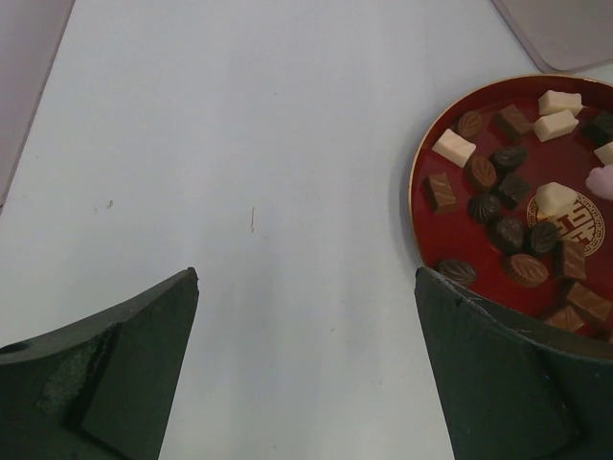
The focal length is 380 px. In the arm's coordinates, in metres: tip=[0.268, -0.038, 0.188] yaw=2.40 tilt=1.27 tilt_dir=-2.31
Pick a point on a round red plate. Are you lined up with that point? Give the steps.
Round red plate: pixel (565, 160)
Going straight down, the gripper lands at: (311, 334)
Offset right in the image ≈ 0.252 m
Offset up in the image ≈ 0.163 m
Image right, in the arm's axes = (cos(yaw), sin(yaw)) = (cos(2.40), sin(2.40)) = (-0.737, 0.675)
Image up, in the arm's axes = (-sin(yaw), cos(yaw)) = (-0.675, -0.737)
Move = offset right · image right + offset up · image up = 0.252 · (-0.737, 0.675) + 0.163 · (-0.675, -0.737) = (-0.296, 0.050) m
New position = tip + move = (0.268, -0.038) + (-0.296, 0.050) = (-0.028, 0.012) m
Length of the move = √((-0.296)² + 0.050²) = 0.300 m
Lined up (within 0.02 m)? 0.300 ≥ 0.02, so no
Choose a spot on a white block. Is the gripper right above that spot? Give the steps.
White block: pixel (454, 148)
Going straight down, the gripper lands at: (311, 334)
Offset right in the image ≈ 0.139 m
Offset up in the image ≈ 0.169 m
Image right, in the arm's axes = (cos(yaw), sin(yaw)) = (cos(2.40), sin(2.40)) = (-0.737, 0.675)
Image up, in the arm's axes = (-sin(yaw), cos(yaw)) = (-0.675, -0.737)
Move = offset right · image right + offset up · image up = 0.139 · (-0.737, 0.675) + 0.169 · (-0.675, -0.737) = (-0.217, -0.031) m
New position = tip + move = (0.268, -0.038) + (-0.217, -0.031) = (0.051, -0.069) m
Length of the move = √((-0.217)² + (-0.031)²) = 0.219 m
Lined up (within 0.02 m)? 0.219 ≥ 0.02, so no
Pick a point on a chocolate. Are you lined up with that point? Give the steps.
Chocolate: pixel (569, 254)
Going straight down, the gripper lands at: (311, 334)
Offset right in the image ≈ 0.221 m
Offset up in the image ≈ 0.061 m
Image right, in the arm's axes = (cos(yaw), sin(yaw)) = (cos(2.40), sin(2.40)) = (-0.737, 0.675)
Image up, in the arm's axes = (-sin(yaw), cos(yaw)) = (-0.675, -0.737)
Move = offset right · image right + offset up · image up = 0.221 · (-0.737, 0.675) + 0.061 · (-0.675, -0.737) = (-0.204, 0.104) m
New position = tip + move = (0.268, -0.038) + (-0.204, 0.104) = (0.064, 0.066) m
Length of the move = √((-0.204)² + 0.104²) = 0.229 m
Lined up (within 0.02 m)? 0.229 ≥ 0.02, so no
